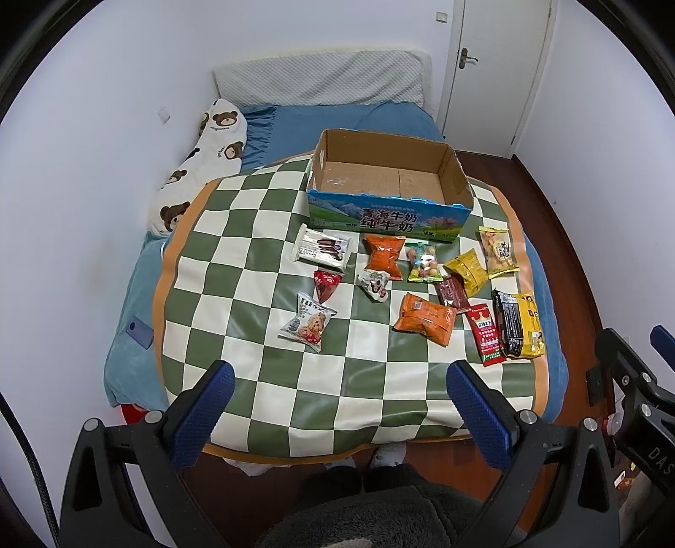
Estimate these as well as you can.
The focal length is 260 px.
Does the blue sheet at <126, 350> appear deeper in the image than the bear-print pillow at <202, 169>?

no

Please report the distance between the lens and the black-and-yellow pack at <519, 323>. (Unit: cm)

37.1 cm

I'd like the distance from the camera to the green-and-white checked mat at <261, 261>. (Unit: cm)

42.1 cm

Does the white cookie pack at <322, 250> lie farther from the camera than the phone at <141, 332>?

no

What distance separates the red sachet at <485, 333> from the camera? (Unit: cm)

37.8 cm

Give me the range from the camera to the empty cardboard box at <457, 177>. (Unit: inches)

17.8 in

